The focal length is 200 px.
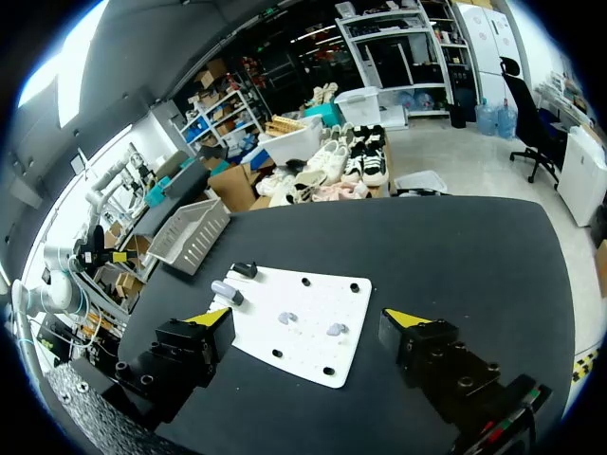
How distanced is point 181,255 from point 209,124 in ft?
13.363

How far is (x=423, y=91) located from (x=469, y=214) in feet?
9.276

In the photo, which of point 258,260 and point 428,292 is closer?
point 428,292

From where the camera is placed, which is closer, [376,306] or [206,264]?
[376,306]

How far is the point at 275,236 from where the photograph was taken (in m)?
0.442

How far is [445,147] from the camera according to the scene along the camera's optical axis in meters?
1.610

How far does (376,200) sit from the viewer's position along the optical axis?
388 millimetres

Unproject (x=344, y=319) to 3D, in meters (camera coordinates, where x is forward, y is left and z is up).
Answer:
(0.250, -0.050, -0.110)

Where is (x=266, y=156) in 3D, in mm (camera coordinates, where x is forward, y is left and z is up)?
(2183, 490, 954)

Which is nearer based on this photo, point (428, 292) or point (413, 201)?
point (428, 292)

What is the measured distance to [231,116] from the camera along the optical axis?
3.210 m

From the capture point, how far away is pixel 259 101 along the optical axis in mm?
2878

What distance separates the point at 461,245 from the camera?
244 millimetres

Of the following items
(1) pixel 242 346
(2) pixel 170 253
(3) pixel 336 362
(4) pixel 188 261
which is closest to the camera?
(3) pixel 336 362

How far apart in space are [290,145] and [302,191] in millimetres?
514

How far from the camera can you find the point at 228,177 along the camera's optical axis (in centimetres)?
158.4

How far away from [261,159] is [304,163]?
1.392 metres

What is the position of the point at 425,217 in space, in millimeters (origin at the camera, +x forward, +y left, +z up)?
(309, -208, 36)

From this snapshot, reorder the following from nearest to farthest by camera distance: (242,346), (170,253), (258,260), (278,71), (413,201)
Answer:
(242,346) < (413,201) < (258,260) < (170,253) < (278,71)

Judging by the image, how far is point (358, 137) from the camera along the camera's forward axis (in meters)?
1.037

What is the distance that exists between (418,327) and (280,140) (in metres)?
1.280

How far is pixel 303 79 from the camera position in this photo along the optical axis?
2.741m

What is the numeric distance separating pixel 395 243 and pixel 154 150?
5198 mm
